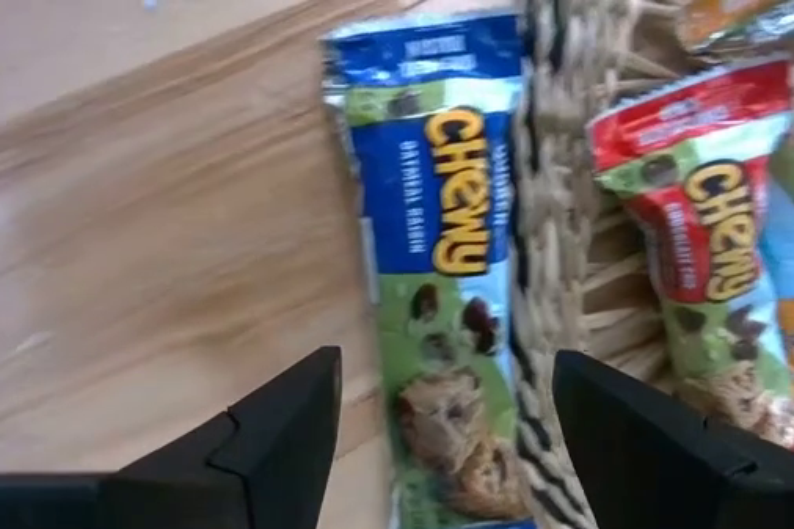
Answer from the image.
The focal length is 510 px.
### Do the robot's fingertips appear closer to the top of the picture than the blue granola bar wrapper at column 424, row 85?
no

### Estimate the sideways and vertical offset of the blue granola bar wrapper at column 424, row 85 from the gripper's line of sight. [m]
left 0.008 m / up 0.058 m

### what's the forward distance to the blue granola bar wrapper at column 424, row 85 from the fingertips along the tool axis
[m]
0.011 m

